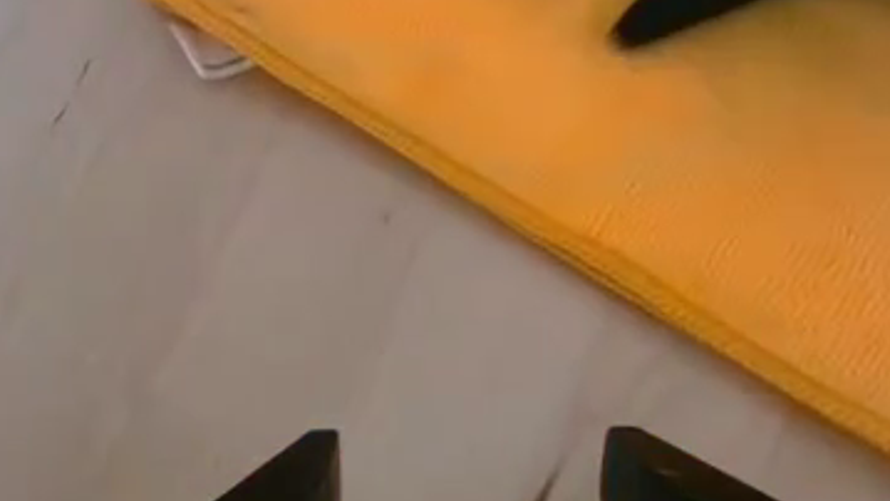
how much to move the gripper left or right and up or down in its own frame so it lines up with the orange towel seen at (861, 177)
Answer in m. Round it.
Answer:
Right: 0.10 meters / up: 0.03 meters.
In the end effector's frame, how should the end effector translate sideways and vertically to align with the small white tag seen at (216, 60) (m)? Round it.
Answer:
Left: 0.06 meters / up: 0.05 meters.
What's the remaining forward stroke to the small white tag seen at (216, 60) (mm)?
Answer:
141 millimeters.
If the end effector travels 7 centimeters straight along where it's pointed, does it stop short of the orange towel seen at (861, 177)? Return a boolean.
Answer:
True
